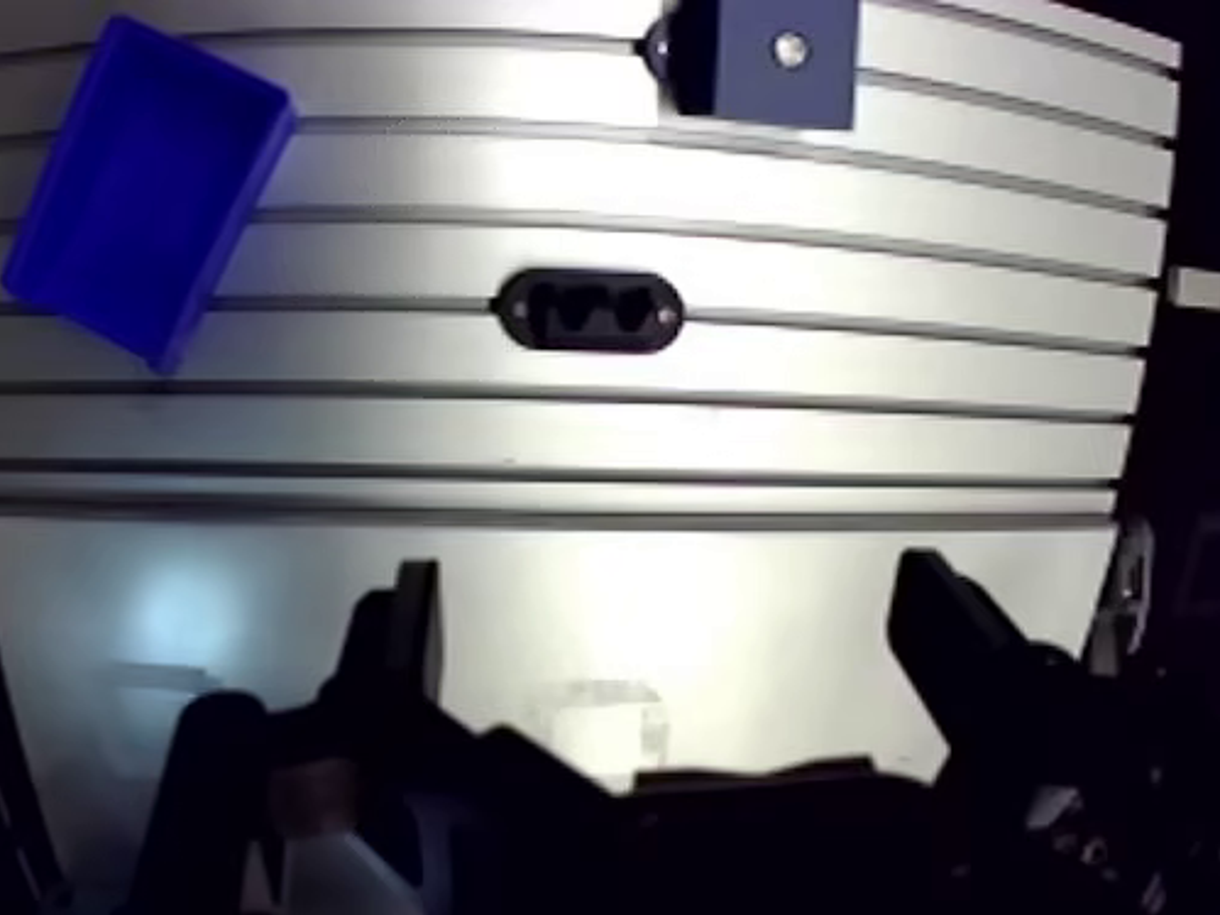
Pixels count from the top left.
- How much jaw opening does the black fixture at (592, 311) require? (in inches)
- 1.8 inches.
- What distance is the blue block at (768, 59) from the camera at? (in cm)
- 41.2 centimeters.
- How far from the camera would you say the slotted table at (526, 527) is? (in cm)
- 55.6 centimeters.
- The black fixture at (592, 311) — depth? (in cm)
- 50.5 centimeters.
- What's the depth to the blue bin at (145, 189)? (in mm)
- 483 millimeters.
